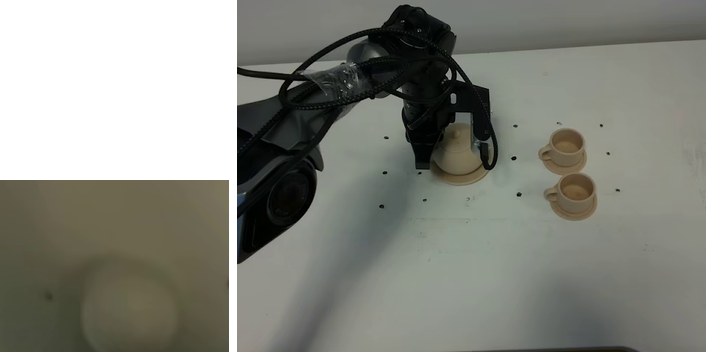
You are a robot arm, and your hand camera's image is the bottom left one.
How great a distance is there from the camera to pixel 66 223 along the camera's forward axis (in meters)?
0.086

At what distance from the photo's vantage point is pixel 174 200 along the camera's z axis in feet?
0.274

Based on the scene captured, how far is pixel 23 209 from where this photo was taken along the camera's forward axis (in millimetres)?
88

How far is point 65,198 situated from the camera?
8.5cm

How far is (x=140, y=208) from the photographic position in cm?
8.4

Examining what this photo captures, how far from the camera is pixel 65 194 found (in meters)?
0.085

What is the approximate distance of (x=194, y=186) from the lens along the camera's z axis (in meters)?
0.083

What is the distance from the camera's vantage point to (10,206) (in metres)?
0.089

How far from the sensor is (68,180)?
0.085 metres
